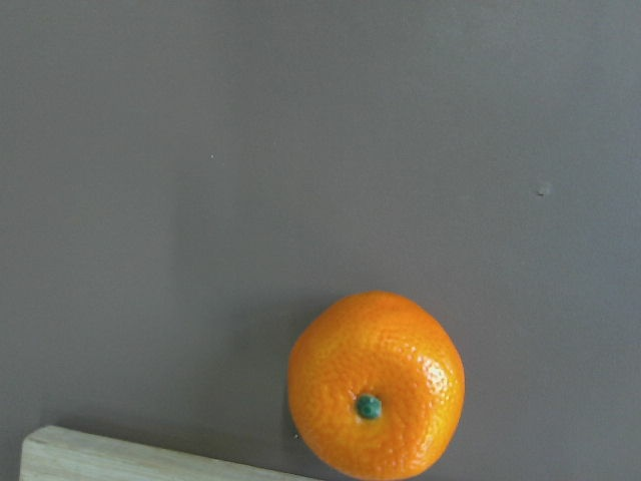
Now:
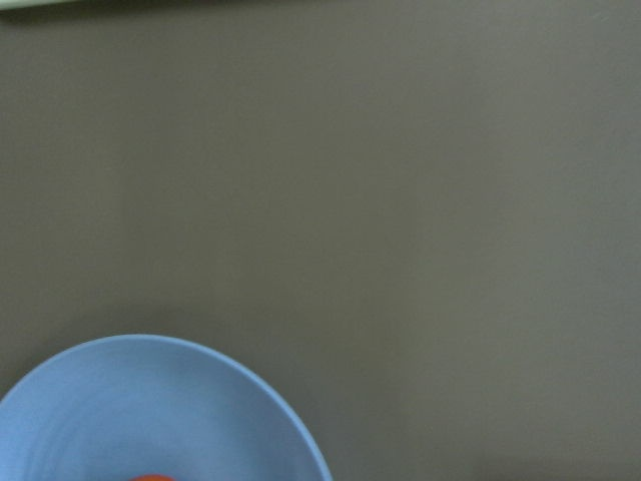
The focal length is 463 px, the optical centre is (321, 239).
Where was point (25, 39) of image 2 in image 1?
out of view
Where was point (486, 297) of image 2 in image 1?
[78, 227]
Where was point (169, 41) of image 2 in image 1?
out of view
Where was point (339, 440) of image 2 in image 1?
out of view
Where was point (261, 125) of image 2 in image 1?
out of view
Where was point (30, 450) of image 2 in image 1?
out of view
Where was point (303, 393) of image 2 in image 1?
out of view
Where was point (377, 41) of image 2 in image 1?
out of view
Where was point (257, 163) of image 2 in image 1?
out of view
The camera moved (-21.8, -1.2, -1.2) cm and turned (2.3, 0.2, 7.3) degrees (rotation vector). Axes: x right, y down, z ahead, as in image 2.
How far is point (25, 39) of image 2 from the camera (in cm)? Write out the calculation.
In image 1: out of view, so can't triangulate
Estimated depth ≈ 29.2 cm
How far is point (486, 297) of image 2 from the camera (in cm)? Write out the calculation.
In image 1: (78, 227)
Lens distortion: small
With the camera's turn undone = (78, 227) rotated by (-2.3, -0.2, -7.3) degrees = (77, 277)
Parallax in x = 77 - 486 = -409 px
Pixels from centre = 77 - 321 = -244 px
Depth = (focal length · move right - pixels from centre · move ahead) / parallax = (463 · (-21.8) - (-244) · (-1.2)) / (-409) = (-10093.4 - 292.8) / (-409) = -10386.2 / (-409) = 25.4 cm
